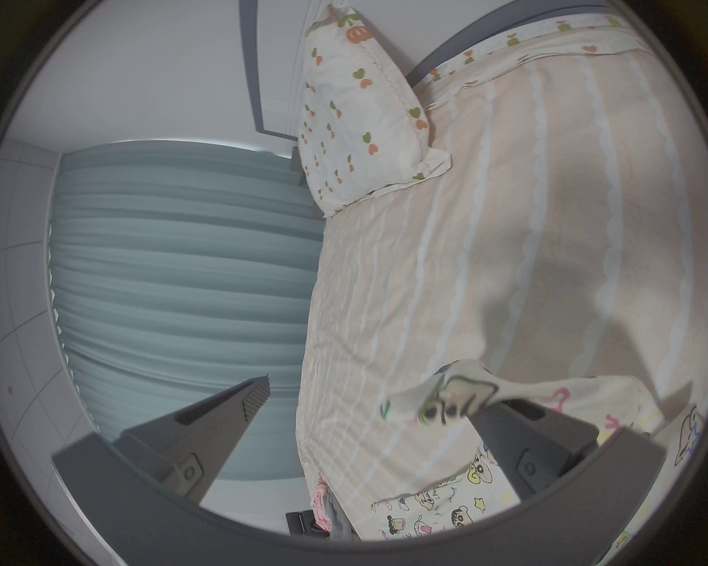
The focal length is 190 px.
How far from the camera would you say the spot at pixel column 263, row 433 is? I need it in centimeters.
142.7 cm.
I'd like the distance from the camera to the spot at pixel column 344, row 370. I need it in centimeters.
51.6 cm.
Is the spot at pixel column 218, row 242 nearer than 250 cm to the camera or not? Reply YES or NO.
YES.
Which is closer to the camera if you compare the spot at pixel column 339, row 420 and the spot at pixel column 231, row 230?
The spot at pixel column 339, row 420.
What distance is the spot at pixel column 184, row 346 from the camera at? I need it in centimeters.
104.1 cm.
